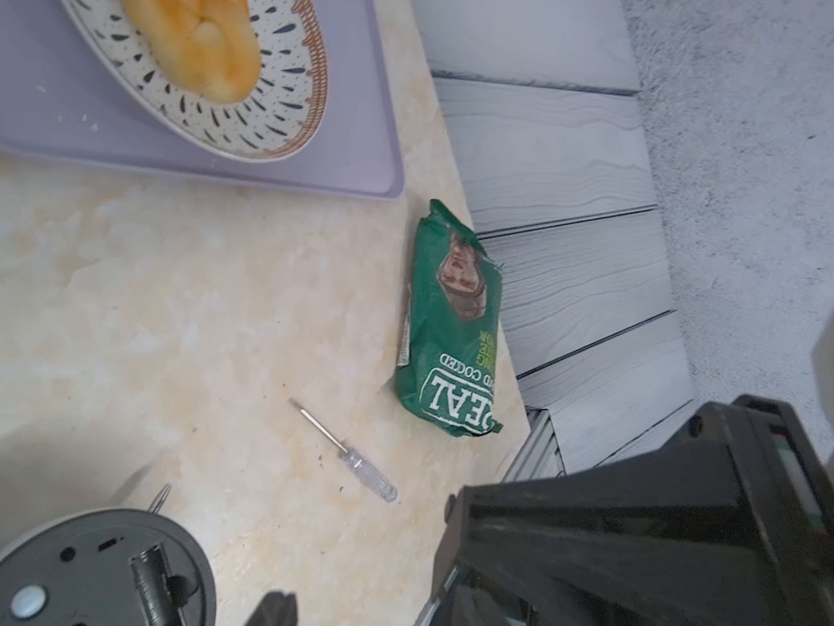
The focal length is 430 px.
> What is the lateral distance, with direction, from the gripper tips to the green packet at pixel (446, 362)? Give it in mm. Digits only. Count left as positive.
-89
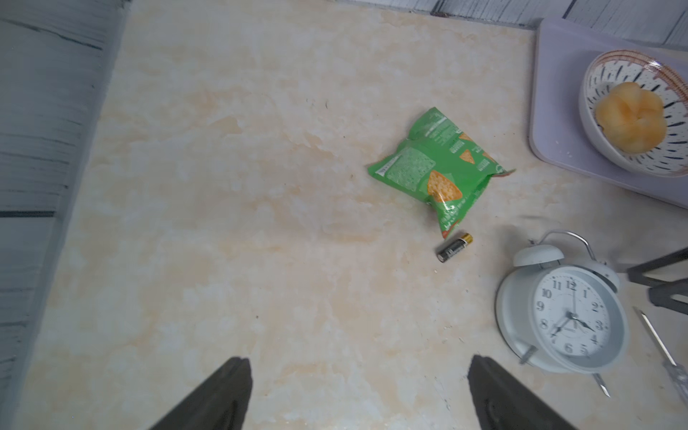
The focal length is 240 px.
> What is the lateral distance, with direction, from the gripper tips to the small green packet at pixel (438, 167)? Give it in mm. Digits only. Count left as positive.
-99
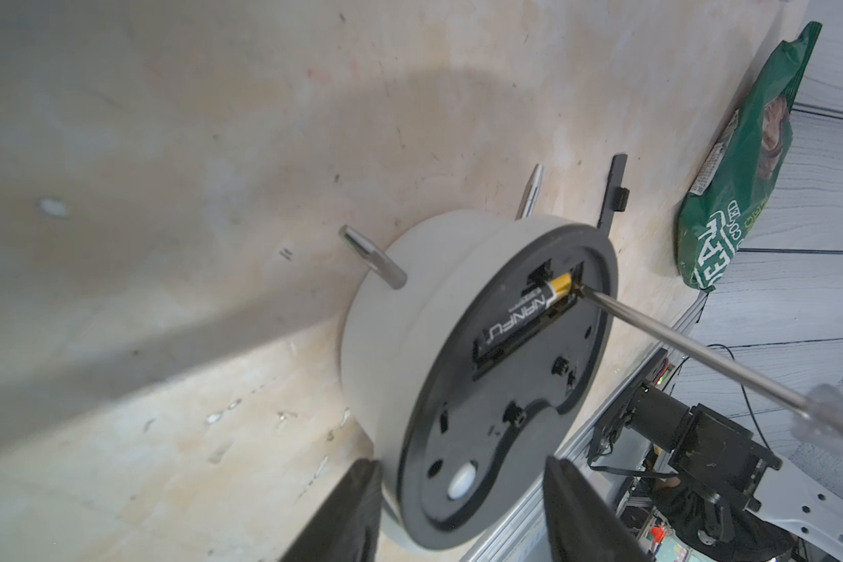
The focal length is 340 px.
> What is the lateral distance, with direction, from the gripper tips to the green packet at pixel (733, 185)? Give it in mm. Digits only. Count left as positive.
-275
